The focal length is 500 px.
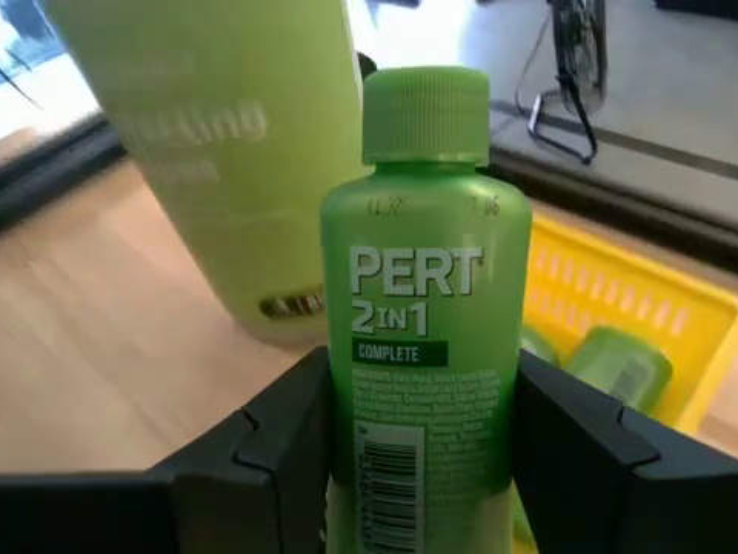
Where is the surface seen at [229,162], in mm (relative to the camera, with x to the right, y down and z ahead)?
(-51, -42, 184)

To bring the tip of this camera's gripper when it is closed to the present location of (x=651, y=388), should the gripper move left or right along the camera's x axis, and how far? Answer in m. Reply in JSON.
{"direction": "right", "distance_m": 0.103}

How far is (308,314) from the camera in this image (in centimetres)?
25.4

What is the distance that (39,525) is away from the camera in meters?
0.04

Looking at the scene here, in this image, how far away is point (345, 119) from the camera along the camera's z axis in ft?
0.66

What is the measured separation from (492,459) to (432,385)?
0.02 metres

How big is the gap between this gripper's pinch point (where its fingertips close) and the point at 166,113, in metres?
0.12

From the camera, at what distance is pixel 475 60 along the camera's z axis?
7.546 ft

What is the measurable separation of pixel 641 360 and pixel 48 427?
0.976ft

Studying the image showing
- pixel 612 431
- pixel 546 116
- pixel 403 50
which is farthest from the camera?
pixel 403 50

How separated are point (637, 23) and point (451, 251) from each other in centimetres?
289.2

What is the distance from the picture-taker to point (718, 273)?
0.26 meters

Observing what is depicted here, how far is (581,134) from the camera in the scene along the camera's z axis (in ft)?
5.91

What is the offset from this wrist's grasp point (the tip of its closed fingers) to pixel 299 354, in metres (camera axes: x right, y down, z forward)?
(-0.050, 0.024, 0.167)

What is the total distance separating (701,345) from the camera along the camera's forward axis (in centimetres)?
19.6

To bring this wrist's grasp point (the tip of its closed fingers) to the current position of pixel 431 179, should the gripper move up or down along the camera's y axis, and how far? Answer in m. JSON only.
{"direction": "up", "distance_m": 0.034}

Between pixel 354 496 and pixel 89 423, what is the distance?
23.5 cm

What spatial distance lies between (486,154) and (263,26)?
0.349 ft

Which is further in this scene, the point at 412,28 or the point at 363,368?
the point at 412,28

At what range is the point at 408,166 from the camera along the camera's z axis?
80mm

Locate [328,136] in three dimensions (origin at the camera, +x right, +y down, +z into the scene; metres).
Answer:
(-0.016, -0.055, 0.196)

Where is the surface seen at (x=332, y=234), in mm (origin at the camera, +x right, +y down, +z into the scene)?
(-6, -7, 82)

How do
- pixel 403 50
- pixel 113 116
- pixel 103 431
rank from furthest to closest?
1. pixel 403 50
2. pixel 103 431
3. pixel 113 116

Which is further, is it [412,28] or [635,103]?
[412,28]

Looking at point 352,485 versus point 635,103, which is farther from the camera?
point 635,103

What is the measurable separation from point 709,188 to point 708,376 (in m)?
1.70

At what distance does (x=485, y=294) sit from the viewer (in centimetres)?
7.9
